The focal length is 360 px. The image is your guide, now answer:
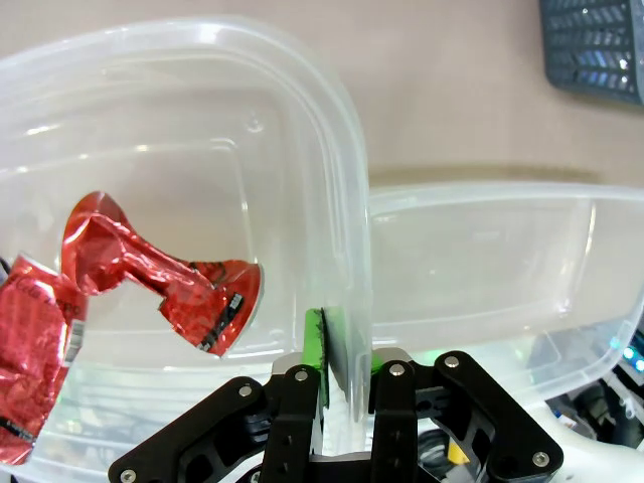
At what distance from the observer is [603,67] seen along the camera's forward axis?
194 millimetres

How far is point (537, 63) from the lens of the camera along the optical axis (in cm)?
26.8

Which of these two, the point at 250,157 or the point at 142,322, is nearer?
the point at 250,157

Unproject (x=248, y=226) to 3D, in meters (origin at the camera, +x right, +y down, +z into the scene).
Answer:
(-0.060, -0.018, 0.291)

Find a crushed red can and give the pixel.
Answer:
[160,283]

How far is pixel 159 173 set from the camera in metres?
0.267

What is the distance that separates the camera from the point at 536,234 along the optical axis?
1.113 feet

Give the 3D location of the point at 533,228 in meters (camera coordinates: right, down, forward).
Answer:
(0.219, -0.021, 0.336)

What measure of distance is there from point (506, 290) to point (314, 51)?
1.000 ft

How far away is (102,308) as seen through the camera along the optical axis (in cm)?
32.4

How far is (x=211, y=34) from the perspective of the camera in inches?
9.20

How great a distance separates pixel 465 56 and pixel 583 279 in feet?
0.998

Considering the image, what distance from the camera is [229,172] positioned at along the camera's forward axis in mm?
271

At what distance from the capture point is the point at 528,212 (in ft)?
1.075

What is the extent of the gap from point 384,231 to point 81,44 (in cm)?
31.3

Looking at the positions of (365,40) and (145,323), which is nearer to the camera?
(365,40)

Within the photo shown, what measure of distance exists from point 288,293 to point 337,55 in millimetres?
203

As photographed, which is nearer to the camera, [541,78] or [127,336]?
[541,78]
